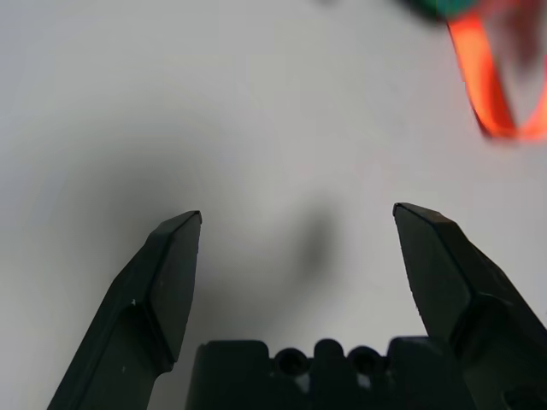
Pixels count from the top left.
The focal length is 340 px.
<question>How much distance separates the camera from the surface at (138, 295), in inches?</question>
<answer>3.0</answer>
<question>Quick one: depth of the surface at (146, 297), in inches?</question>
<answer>3.0</answer>
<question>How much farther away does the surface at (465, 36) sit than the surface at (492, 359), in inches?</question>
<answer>5.5</answer>
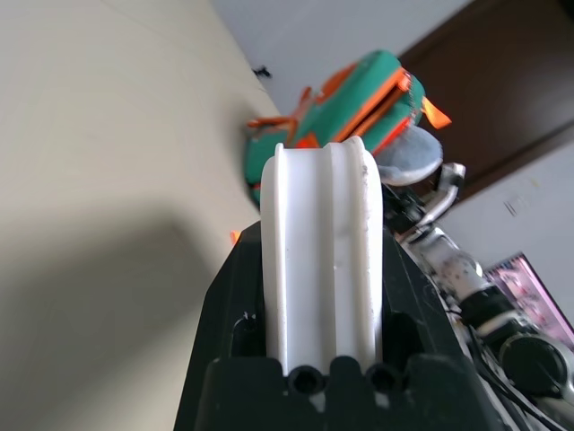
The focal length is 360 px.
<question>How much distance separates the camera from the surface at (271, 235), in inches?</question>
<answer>3.3</answer>
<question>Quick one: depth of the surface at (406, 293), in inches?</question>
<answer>3.3</answer>
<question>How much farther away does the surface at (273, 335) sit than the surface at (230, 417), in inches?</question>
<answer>1.0</answer>
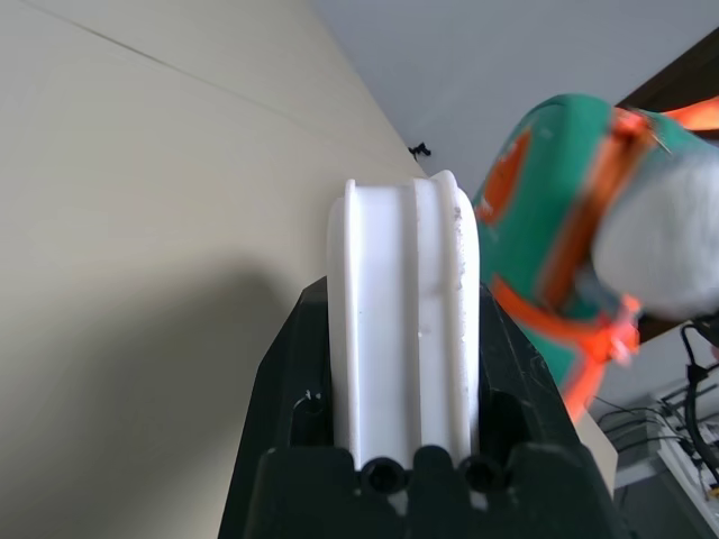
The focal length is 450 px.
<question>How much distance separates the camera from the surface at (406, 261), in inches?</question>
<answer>3.2</answer>
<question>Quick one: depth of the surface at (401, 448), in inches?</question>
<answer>3.1</answer>
